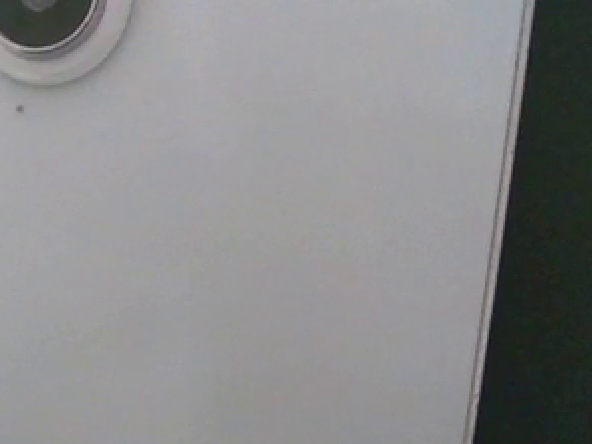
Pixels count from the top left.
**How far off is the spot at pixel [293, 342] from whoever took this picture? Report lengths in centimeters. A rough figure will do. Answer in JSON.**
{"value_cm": 10}

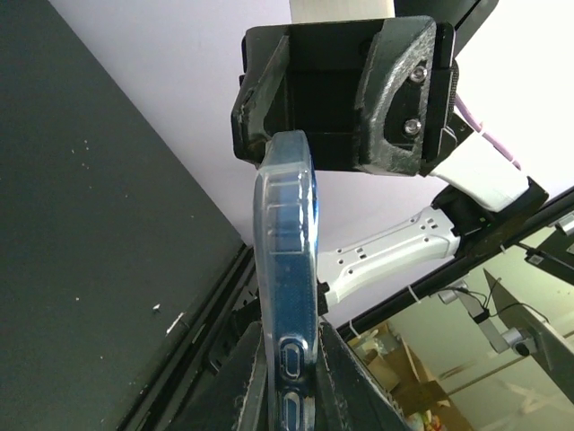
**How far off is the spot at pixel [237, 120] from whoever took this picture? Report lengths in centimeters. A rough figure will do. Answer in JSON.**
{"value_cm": 11}

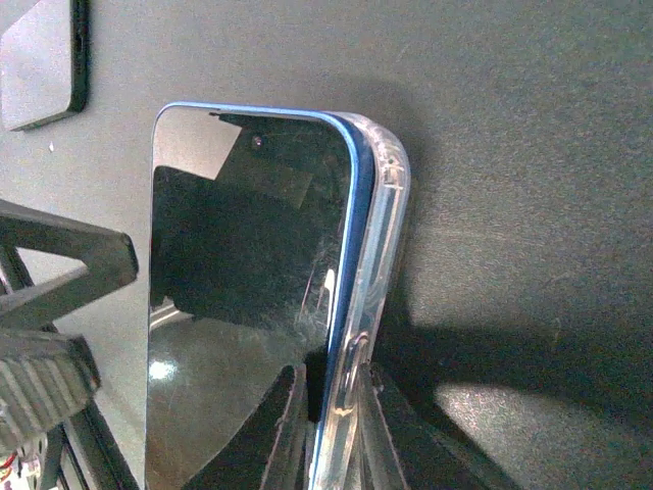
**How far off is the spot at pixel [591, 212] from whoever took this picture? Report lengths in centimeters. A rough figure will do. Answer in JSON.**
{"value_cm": 7}

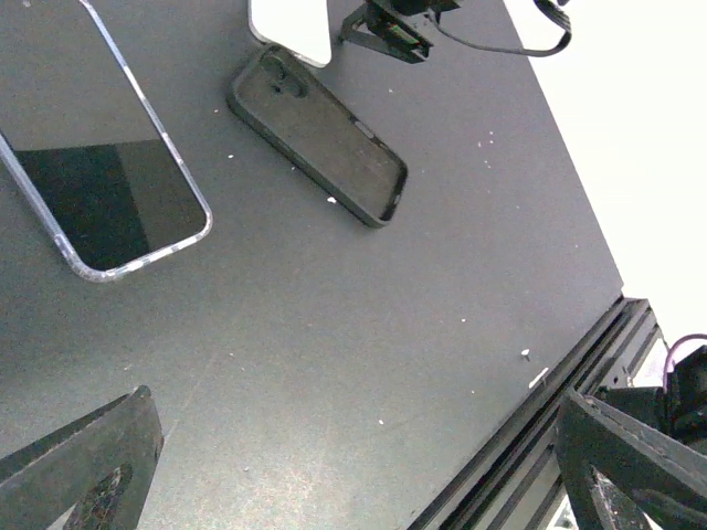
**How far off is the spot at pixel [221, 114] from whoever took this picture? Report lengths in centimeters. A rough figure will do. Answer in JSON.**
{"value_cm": 28}

